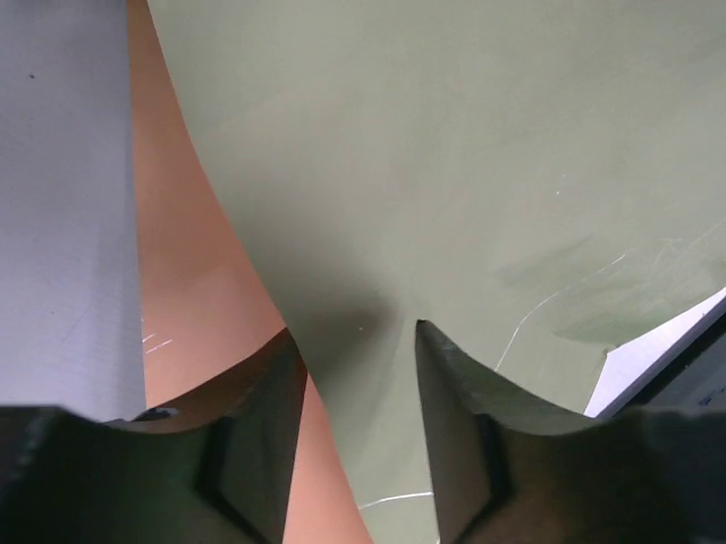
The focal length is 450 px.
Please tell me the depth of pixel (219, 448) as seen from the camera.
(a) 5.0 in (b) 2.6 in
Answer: b
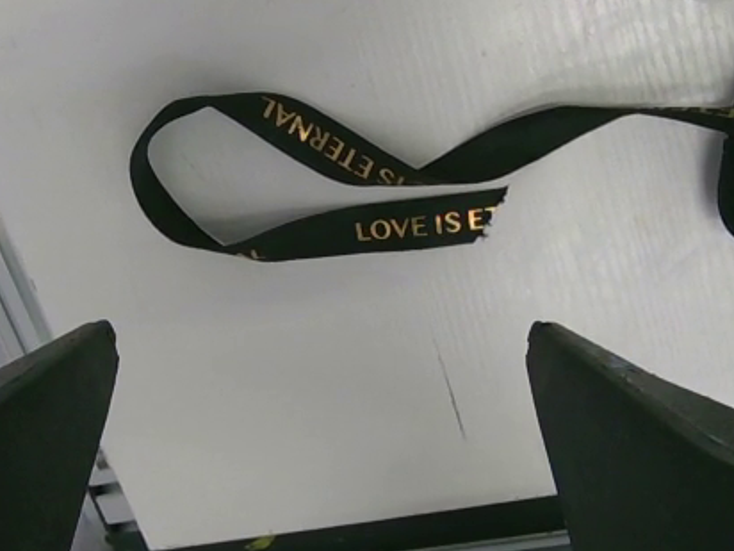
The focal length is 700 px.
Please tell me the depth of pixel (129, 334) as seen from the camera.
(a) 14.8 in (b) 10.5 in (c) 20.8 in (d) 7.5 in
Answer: a
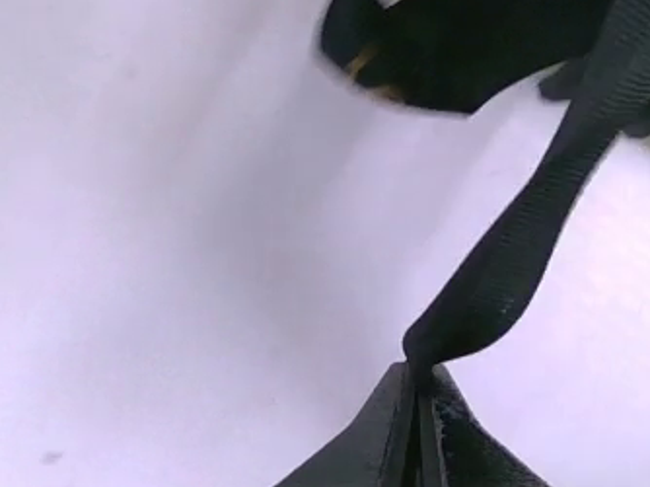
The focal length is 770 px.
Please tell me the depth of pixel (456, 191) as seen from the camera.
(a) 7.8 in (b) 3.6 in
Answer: a
